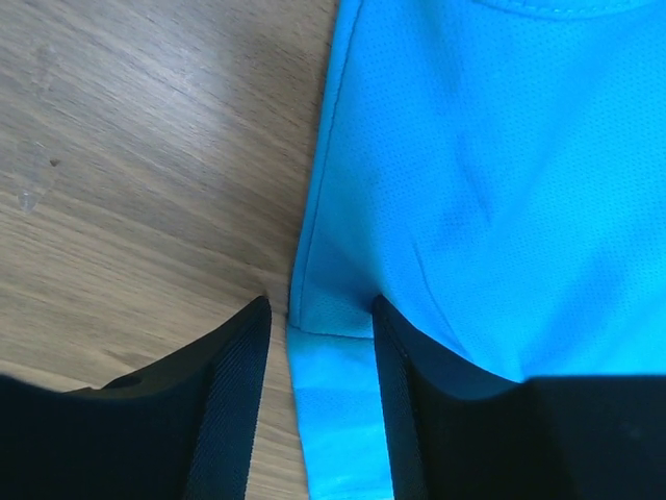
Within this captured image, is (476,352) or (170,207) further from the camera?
(476,352)

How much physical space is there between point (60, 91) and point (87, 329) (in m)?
0.091

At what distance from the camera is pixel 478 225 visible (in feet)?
0.442

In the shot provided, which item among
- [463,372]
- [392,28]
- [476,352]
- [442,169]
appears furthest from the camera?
[476,352]

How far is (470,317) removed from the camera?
160 millimetres

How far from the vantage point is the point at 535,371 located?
0.587 feet

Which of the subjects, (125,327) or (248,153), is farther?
(125,327)

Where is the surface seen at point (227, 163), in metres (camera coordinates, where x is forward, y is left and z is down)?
(0.121, 0.032, -0.028)

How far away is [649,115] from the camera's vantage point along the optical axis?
0.116m

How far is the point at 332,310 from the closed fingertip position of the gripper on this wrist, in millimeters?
7

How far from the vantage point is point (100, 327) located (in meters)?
0.157

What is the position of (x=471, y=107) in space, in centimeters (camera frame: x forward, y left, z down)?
(11.4, -3.8, -4.2)

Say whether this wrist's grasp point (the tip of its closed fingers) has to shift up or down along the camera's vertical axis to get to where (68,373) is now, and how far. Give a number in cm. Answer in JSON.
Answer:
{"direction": "down", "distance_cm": 3.4}

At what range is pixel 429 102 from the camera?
0.370 feet

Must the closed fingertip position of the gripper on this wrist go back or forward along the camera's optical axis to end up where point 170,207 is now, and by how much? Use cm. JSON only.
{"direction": "back", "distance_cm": 2.0}

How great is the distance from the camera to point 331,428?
0.198 meters

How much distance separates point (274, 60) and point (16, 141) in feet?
0.257

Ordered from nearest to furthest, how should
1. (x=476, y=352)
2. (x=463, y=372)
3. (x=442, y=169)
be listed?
1. (x=463, y=372)
2. (x=442, y=169)
3. (x=476, y=352)

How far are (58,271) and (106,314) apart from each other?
0.90 inches

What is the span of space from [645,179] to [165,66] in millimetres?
147

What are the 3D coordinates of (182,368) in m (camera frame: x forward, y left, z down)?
(0.080, 0.030, 0.022)

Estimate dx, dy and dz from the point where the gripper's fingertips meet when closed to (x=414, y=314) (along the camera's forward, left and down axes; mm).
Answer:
(6, -36, 6)

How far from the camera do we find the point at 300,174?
12.4cm

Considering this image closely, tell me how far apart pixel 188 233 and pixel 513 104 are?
0.351 ft

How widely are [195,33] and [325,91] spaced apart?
36 mm

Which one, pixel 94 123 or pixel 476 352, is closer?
pixel 94 123

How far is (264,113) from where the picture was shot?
11.3 centimetres
